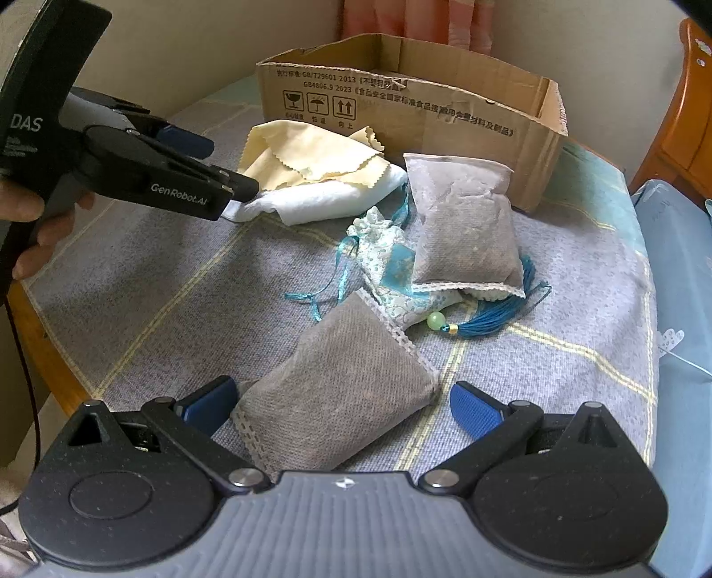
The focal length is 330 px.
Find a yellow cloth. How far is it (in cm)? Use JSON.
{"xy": [285, 153], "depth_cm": 23.1}
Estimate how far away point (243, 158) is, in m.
0.242
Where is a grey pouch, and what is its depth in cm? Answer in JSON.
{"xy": [354, 376], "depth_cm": 13.9}
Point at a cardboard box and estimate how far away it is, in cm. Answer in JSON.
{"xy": [426, 97], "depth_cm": 19.3}
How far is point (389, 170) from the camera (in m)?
0.216
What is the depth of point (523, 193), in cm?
21.2
